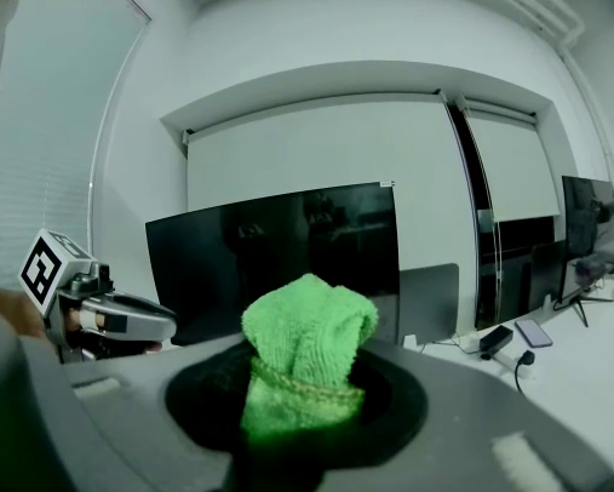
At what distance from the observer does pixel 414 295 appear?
0.468m

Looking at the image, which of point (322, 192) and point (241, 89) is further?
point (241, 89)

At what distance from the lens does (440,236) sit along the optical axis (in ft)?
2.127

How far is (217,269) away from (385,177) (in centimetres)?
66.9

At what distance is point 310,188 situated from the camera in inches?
27.56

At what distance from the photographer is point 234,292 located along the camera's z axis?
394mm

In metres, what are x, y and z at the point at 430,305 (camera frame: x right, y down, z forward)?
(0.357, 0.175, 0.465)

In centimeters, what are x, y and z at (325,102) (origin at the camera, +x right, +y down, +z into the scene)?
(8.6, -63.8, 68.5)

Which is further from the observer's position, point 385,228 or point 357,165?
point 357,165

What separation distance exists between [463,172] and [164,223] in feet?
3.626

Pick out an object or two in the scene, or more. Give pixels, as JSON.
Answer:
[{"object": "cloth", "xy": [305, 355]}]

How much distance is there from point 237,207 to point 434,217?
714mm

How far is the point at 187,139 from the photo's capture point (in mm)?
764

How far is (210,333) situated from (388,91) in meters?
1.170

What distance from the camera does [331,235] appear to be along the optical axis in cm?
35.6

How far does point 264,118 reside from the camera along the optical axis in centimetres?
71.6

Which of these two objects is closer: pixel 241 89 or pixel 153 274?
pixel 153 274

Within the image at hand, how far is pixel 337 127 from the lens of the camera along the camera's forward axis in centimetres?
68.2
